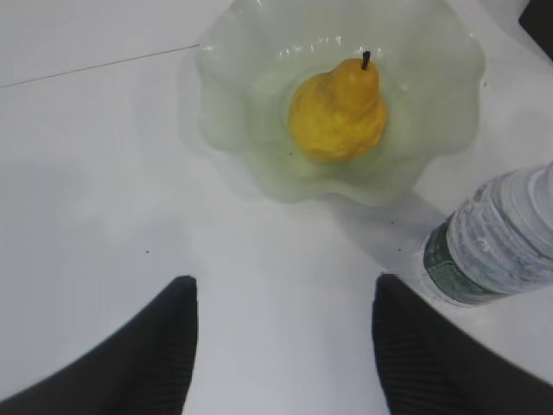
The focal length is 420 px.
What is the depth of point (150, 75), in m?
0.400
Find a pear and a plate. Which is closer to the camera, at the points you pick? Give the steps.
Pear: pixel (337, 109), depth ≈ 29.6 cm
Plate: pixel (232, 112), depth ≈ 34.6 cm
Depths: 29.6 < 34.6
Closer to the camera: pear
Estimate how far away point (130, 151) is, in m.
0.372
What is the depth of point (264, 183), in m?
0.298
